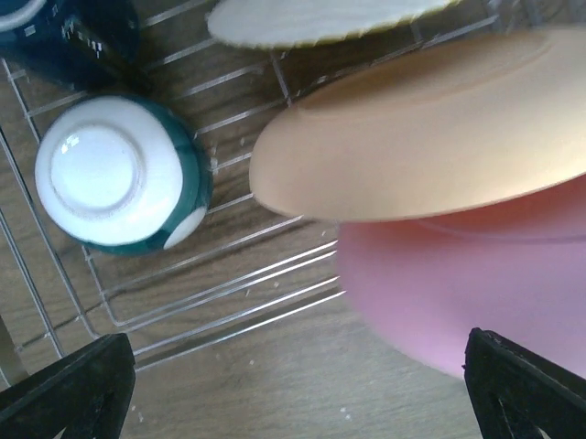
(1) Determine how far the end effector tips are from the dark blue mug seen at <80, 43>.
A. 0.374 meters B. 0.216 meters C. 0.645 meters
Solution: B.
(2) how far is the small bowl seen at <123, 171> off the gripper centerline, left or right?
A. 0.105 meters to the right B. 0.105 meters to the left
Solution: B.
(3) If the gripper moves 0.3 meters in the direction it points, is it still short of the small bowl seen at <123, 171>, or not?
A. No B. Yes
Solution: A.
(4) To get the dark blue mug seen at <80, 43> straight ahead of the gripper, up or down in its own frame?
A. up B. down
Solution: A.
